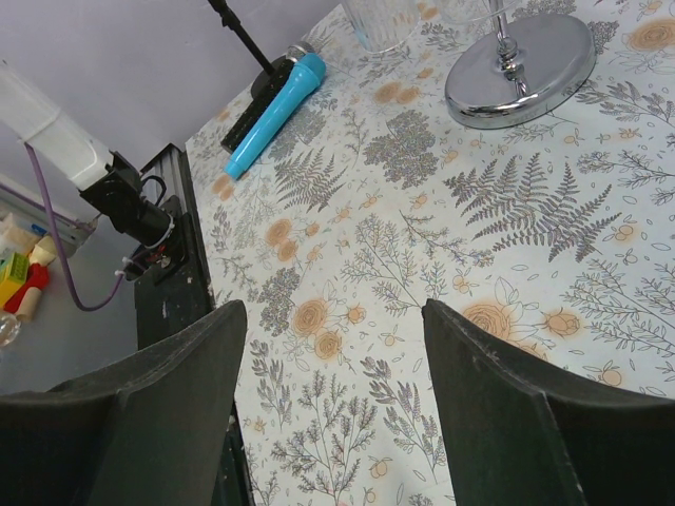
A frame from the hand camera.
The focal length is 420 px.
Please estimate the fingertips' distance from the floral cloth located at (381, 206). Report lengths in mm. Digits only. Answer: 309
